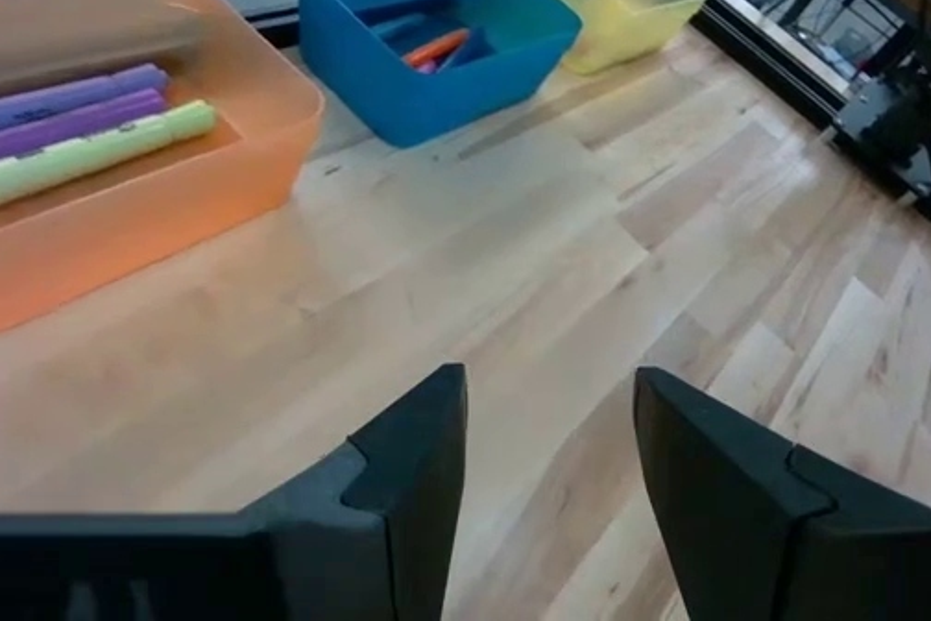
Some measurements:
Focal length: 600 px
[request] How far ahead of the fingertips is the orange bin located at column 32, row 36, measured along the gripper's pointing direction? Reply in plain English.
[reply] Counting only the direction the gripper points, the orange bin located at column 32, row 36 is ahead of the jaw tips by 21.8cm.
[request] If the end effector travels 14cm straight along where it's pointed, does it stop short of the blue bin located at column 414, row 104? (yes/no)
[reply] Yes
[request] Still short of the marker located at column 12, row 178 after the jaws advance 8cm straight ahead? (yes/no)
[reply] Yes
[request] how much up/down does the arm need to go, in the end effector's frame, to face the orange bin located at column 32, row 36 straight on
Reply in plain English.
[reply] Aligning the fingers with the orange bin located at column 32, row 36, as seen in the wrist camera, takes a vertical move of 7.5cm up.
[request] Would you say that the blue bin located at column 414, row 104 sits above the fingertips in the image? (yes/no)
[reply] Yes.
